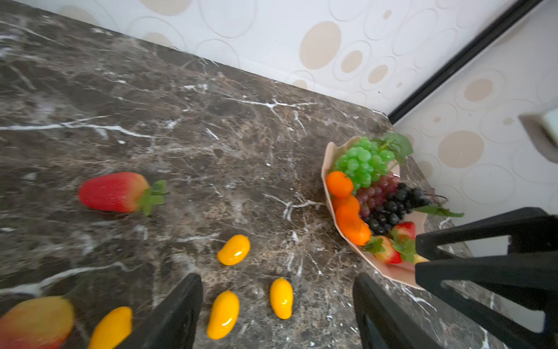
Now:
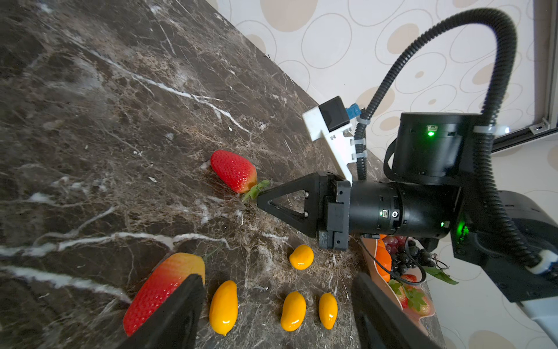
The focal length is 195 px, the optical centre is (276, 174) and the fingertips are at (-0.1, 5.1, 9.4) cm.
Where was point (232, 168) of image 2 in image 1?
[99, 193]
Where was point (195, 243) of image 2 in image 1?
[74, 279]
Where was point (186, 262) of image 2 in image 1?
[30, 310]
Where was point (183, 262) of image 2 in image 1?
[26, 311]
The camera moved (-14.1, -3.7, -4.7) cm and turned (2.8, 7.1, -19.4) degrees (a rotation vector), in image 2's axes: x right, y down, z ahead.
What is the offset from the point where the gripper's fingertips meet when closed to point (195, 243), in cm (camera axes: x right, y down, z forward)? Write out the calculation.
Same point in image 1: (74, 279)
Lens distortion: small
Corrected for the turn = (74, 279) rotated by (-2.8, -7.1, 19.4) degrees = (-21, 218)
Parallax in x = -21 − 195 = -216 px
Pixels from centre = -21 − 276 = -297 px
Depth = (focal length × move right − pixels from centre × move ahead) / parallax = (195 × (-14.1) − (-297) × (-4.7)) / (-216) = (-2749.5 − 1395.9) / (-216) = -4145.4 / (-216) = 19.2 cm
Right of the camera ≈ -8.0 cm
Down from the camera ≈ 6.3 cm
From the fingertips = (right, down, depth) − fingertips = (-8.0, 6.3, 19.2) − (-0.1, 5.1, 9.4) = (-7.9, 1.2, 9.8) cm
Between the fingers? no
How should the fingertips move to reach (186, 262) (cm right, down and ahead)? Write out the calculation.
Same point in image 1: (30, 310)
Lens distortion: small
Corrected for the turn = (30, 310) rotated by (-2.8, -7.1, 19.4) degrees = (-99, 238)
Parallax in x = -99 − 186 = -285 px
Pixels from centre = -99 − 276 = -375 px
Depth = (focal length × move right − pixels from centre × move ahead) / parallax = (195 × (-14.1) − (-375) × (-4.7)) / (-285) = (-2749.5 − 1762.5) / (-285) = -4512 / (-285) = 15.8 cm
Right of the camera ≈ -7.3 cm
Down from the camera ≈ 6.7 cm
From the fingertips = (right, down, depth) − fingertips = (-7.3, 6.7, 15.8) − (-0.1, 5.1, 9.4) = (-7.2, 1.6, 6.4) cm
Between the fingers? no
